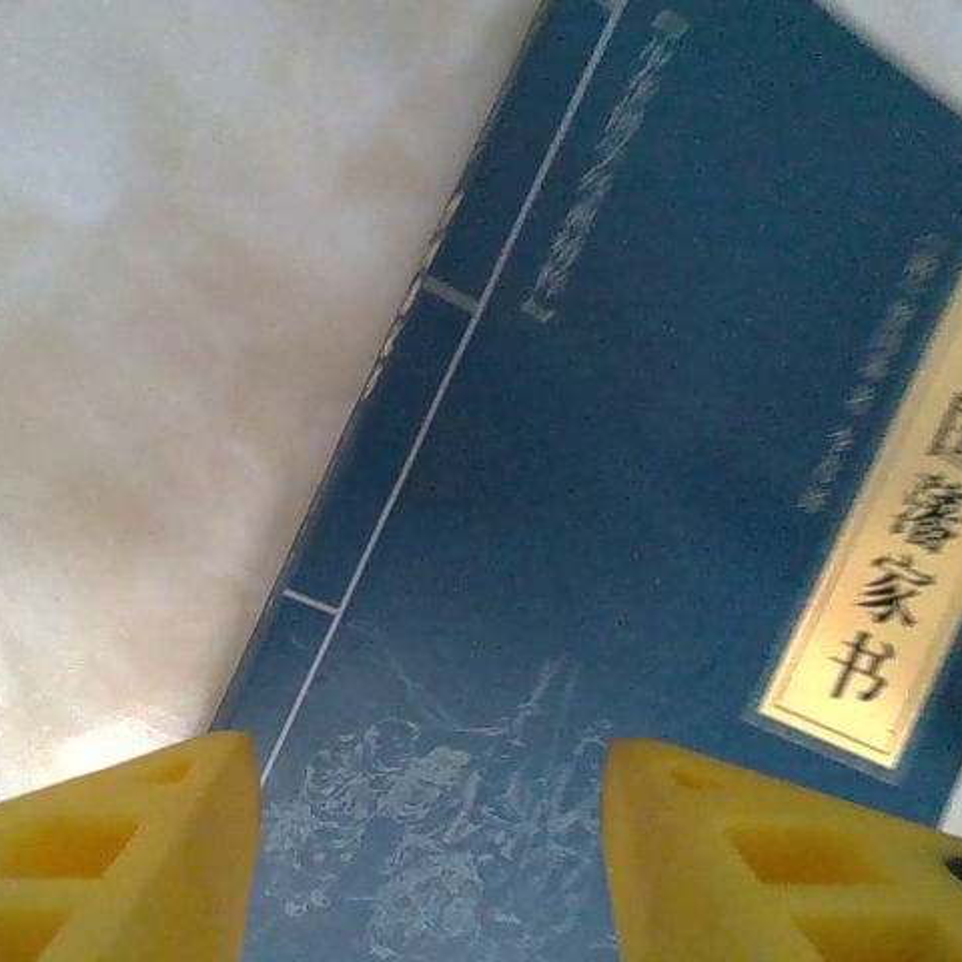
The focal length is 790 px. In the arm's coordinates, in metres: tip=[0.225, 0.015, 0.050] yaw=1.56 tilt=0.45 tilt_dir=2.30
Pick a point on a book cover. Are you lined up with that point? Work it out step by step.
Book cover: pixel (660, 502)
Spot straight below the gripper: (365, 683)
Gap right in the picture ≈ 0.050 m
Gap up in the picture ≈ 0.027 m
Picture right, in the arm's axes = (cos(yaw), sin(yaw)) = (cos(1.56), sin(1.56)) = (0.011, 1.000)
Picture up, in the arm's axes = (-sin(yaw), cos(yaw)) = (-1.000, 0.011)
Move = gap right × picture right + gap up × picture up = 0.050 × (0.011, 1.000) + 0.027 × (-1.000, 0.011) = (-0.026, 0.050) m
Target = tip + move = (0.225, 0.015) + (-0.026, 0.050) = (0.199, 0.065) m
Length of the move = √((-0.026)² + 0.050²) = 0.056 m
Lined up (within 0.02 m)? 0.056 ≥ 0.02, so no
